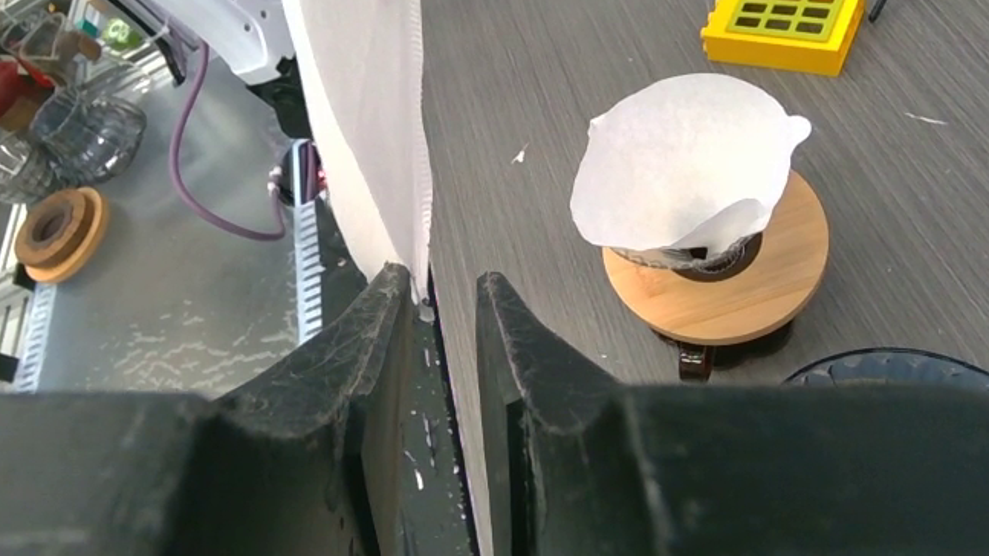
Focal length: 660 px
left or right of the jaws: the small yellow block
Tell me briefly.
Right, that's it.

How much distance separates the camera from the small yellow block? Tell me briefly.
It's roughly 48.8 centimeters from the lens.

